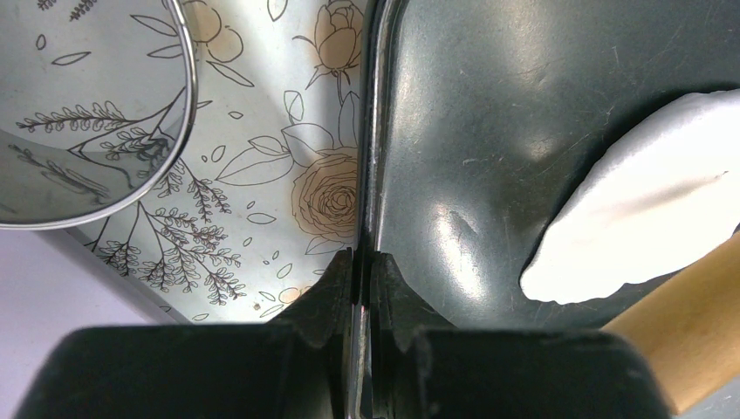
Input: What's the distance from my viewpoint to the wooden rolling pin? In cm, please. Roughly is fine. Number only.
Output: 15
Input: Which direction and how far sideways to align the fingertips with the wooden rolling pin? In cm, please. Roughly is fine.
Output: 13 to the right
